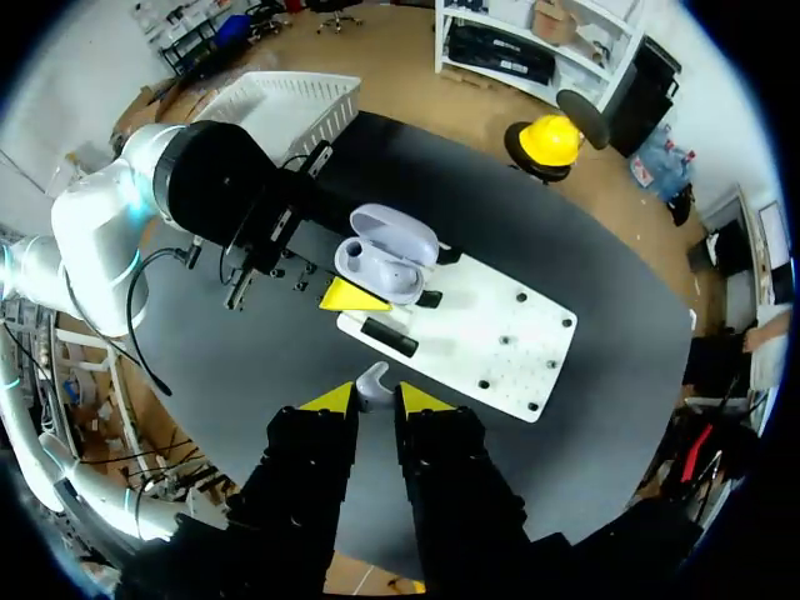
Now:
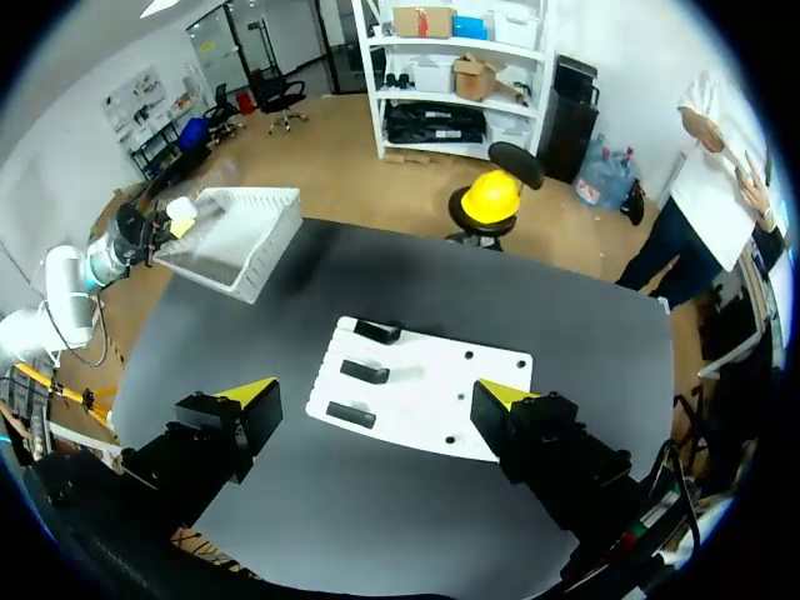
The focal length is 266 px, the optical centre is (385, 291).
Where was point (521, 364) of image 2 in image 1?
[567, 323]
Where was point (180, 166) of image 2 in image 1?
[216, 60]
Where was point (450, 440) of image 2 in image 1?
[484, 385]
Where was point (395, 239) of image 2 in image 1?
[463, 153]
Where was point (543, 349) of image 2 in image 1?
[587, 315]
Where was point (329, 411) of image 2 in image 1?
[365, 329]
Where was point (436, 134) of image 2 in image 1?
[501, 63]
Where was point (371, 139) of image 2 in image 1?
[430, 52]
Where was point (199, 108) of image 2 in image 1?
[240, 6]
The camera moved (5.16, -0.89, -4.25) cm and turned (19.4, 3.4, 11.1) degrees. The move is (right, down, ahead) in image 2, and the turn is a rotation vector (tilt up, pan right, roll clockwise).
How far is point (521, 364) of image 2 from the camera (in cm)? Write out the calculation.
In image 1: (567, 323)
Lens distortion: too large to triangulate
Depth by eye ~ 33.3 cm
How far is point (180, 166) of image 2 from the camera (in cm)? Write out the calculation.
In image 1: (216, 60)
Lens distortion: too large to triangulate
Depth by eye ~ 152.5 cm
